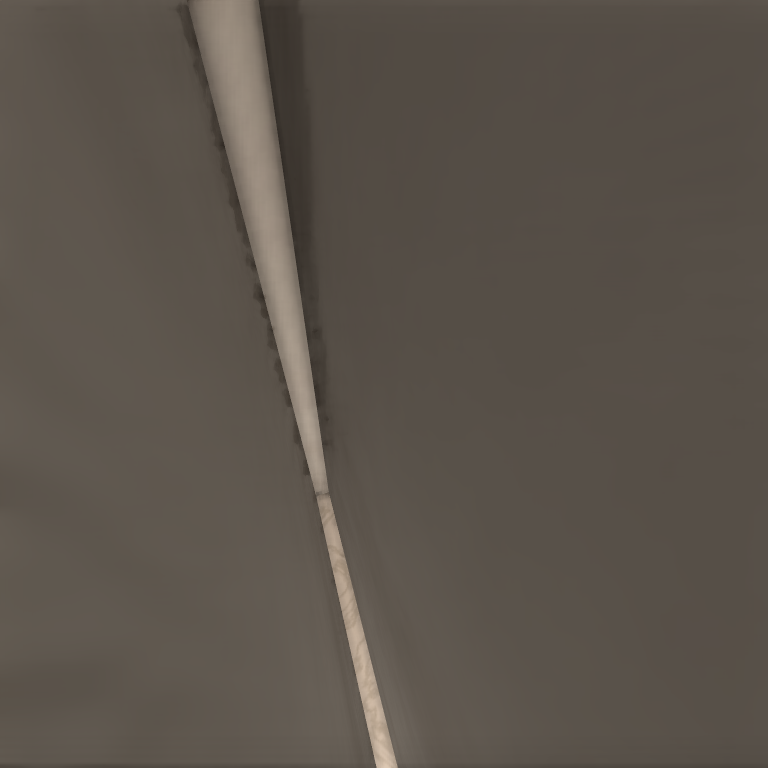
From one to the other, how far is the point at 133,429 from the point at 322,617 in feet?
0.953

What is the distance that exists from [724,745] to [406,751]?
3.166ft

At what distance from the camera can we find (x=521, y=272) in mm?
71

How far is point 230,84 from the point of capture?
381 millimetres

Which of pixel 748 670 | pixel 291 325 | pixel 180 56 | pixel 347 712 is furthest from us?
pixel 291 325

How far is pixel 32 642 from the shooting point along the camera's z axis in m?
0.019

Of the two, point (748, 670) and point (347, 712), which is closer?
point (748, 670)

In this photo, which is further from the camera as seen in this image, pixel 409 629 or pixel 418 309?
pixel 409 629

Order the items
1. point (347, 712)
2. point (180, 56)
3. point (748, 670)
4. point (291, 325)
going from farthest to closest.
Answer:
point (291, 325) → point (347, 712) → point (180, 56) → point (748, 670)

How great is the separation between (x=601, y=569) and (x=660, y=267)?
0.068 metres

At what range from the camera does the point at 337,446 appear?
2.012 ft

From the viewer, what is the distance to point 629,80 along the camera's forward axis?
0.145ft

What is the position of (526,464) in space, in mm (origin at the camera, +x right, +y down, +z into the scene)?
(43, 24, 84)

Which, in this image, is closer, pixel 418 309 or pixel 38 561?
pixel 38 561

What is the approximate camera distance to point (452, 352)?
0.108m

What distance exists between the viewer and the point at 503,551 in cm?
10.5

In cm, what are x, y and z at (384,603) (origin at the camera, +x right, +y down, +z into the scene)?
(0.1, 35.0, 44.6)

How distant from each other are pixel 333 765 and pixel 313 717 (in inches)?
1.99

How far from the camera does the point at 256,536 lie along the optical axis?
85 mm

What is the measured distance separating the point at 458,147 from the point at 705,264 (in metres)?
0.071

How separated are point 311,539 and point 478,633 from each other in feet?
0.818

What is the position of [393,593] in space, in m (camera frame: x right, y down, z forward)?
(0.012, 0.261, 0.348)

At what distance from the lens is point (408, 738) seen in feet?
1.772
